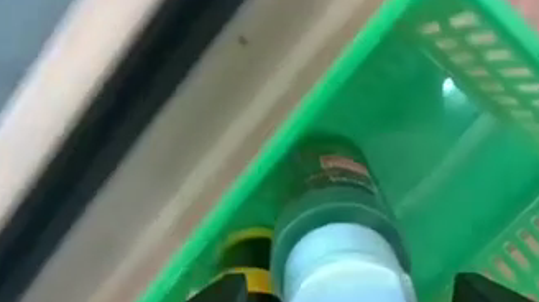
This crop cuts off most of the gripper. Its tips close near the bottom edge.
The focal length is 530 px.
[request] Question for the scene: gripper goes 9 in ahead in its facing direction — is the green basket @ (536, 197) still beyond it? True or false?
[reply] false
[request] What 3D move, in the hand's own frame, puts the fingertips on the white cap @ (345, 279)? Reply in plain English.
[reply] 0.1 in to the left, 0.2 in up and 0.2 in back to get there.
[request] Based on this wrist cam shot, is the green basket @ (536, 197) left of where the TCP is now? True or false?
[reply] false
